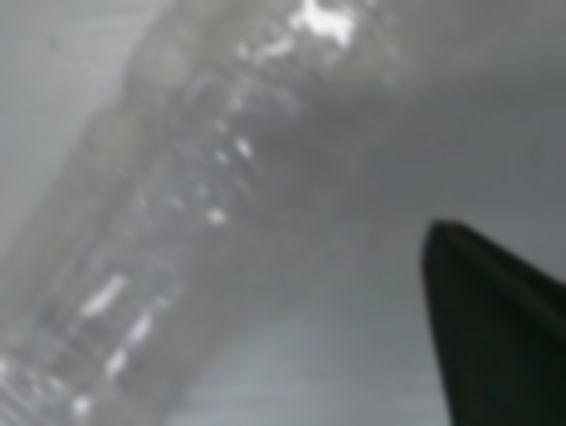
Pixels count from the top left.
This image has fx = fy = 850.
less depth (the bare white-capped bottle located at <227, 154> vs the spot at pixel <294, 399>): the bare white-capped bottle located at <227, 154>
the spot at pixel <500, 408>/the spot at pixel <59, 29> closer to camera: the spot at pixel <500, 408>
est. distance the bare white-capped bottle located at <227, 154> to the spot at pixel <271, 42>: 2.9 cm
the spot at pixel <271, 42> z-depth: 19.1 cm
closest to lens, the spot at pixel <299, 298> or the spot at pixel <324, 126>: the spot at pixel <324, 126>
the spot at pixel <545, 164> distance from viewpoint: 24.0 cm
